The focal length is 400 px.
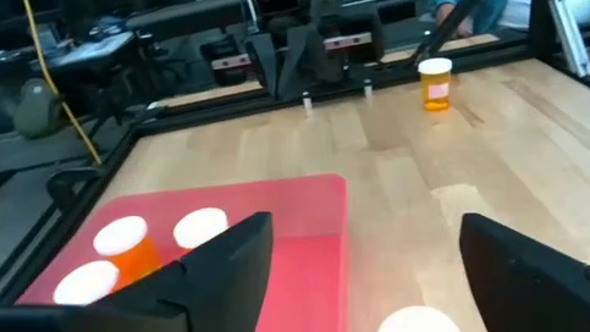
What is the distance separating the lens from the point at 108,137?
2586 mm

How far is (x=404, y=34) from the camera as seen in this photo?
3.284 feet

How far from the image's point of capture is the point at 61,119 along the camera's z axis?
2.696 metres

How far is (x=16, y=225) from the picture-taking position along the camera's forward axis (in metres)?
2.046

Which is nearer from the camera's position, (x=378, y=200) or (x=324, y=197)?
(x=324, y=197)

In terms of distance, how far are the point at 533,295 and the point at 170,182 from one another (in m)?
0.540

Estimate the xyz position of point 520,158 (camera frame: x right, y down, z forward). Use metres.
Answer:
(0.262, -0.009, 0.439)

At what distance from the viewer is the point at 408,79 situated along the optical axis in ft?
2.192

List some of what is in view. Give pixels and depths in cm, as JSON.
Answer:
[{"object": "tray", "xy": [308, 291], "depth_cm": 35.2}]

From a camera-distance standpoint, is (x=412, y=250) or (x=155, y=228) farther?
(x=155, y=228)

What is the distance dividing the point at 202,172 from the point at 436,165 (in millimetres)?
319

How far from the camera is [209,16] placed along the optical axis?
3.154ft

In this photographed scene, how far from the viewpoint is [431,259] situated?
35.1 cm

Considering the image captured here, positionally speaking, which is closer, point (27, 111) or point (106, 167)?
point (106, 167)

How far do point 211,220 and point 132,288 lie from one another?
29.4cm

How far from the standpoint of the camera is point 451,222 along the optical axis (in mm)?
381

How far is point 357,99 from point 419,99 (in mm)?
105

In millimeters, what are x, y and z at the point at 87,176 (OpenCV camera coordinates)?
(-294, 15, 581)
